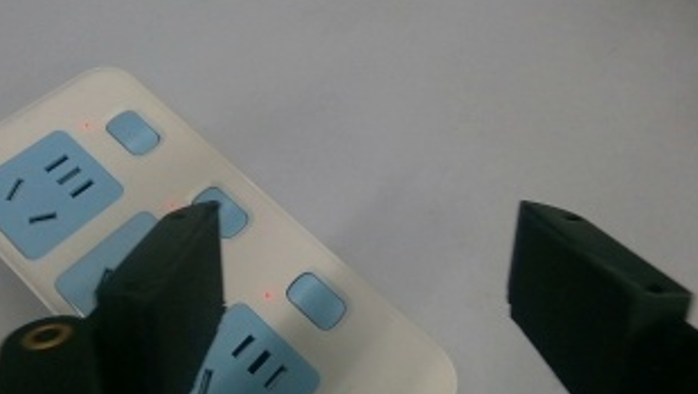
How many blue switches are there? Three blue switches
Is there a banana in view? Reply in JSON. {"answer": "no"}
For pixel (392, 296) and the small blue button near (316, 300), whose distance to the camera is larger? Pixel (392, 296) is more distant.
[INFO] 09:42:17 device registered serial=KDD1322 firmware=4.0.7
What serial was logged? KDD1322
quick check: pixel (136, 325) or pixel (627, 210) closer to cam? pixel (136, 325)
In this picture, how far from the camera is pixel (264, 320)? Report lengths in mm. Somewhere near 148 mm.
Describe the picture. A white power strip with blue sockets and blue switches lies on a plain pale grey surface, with dark gripper fingers at the lower left and right.
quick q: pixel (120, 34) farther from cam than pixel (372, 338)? Yes.
